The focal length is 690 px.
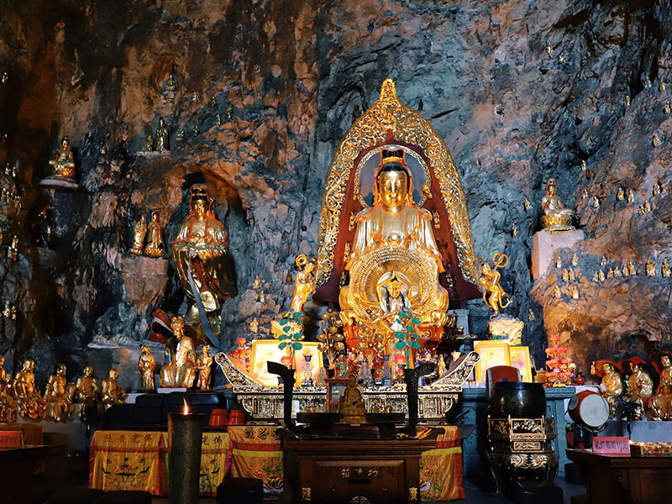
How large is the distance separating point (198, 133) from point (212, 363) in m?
5.08

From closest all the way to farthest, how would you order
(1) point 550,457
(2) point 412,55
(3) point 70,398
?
1. (1) point 550,457
2. (3) point 70,398
3. (2) point 412,55

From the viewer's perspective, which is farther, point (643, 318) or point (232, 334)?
point (232, 334)

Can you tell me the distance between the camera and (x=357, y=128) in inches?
508

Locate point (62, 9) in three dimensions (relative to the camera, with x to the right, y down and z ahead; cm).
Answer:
(-565, -501, 1394)

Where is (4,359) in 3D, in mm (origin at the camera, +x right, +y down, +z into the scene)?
(-5624, 1820, 11380)

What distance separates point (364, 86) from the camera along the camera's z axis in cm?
1539

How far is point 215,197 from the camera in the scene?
50.1ft

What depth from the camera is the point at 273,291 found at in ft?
46.2

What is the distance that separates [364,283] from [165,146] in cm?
549

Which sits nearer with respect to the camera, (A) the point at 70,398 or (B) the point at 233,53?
(A) the point at 70,398

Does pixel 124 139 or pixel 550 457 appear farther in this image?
pixel 124 139

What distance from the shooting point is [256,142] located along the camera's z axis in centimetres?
1455

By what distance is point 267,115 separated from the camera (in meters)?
14.7

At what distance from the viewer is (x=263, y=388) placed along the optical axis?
8.37 metres

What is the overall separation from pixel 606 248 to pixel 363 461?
9.30 meters

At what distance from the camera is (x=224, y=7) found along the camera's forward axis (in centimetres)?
1455

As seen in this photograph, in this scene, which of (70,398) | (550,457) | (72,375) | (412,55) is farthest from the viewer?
(412,55)

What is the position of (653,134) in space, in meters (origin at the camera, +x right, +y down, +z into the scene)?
(5.23, -1.93, 11.77)

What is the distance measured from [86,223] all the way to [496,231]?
8383mm

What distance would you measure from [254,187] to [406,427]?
10.3 m

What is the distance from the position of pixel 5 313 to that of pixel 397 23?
32.0 ft

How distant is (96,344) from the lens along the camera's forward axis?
12.8m
